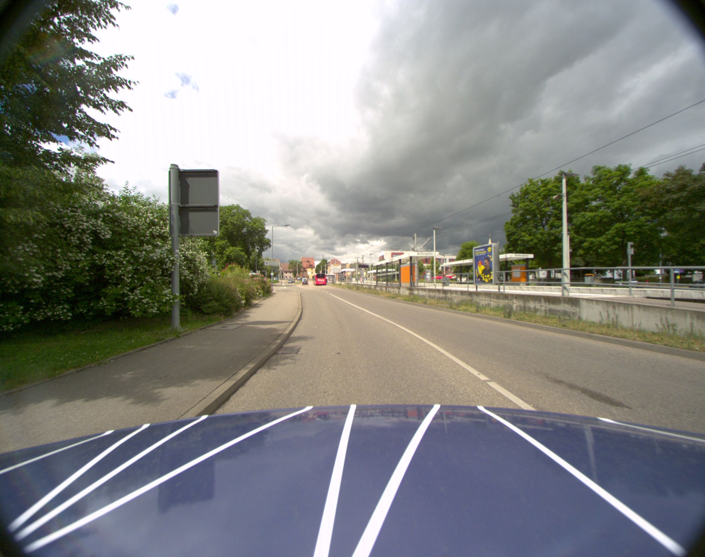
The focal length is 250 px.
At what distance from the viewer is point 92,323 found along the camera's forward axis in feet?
22.8

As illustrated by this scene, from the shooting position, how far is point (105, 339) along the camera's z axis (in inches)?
245

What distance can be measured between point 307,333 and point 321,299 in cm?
1302

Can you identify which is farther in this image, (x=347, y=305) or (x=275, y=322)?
(x=347, y=305)

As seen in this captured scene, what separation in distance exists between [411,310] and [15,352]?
13.0 meters

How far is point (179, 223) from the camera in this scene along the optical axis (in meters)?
6.98

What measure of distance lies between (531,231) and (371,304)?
76.5 ft

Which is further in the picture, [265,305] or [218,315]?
[265,305]

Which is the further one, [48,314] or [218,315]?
[218,315]

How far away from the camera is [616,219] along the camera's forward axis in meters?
22.1

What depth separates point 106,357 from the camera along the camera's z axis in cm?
488

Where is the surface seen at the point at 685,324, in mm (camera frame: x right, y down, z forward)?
(7053, 917, 5275)

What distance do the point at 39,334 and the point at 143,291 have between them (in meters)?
2.32

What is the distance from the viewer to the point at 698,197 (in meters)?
15.0

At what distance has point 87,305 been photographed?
672 cm

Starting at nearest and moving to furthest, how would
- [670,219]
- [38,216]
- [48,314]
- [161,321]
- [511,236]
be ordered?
[38,216]
[48,314]
[161,321]
[670,219]
[511,236]

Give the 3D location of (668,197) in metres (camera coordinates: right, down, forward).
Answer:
(19.97, -5.28, 15.70)

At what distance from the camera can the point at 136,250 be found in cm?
734

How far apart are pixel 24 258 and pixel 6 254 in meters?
0.45

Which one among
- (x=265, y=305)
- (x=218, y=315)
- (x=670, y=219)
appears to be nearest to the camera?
(x=218, y=315)

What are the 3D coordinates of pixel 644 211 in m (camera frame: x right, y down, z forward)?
(24.24, -5.85, 20.67)

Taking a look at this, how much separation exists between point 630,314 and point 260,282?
1945 cm

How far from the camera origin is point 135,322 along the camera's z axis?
25.0 feet
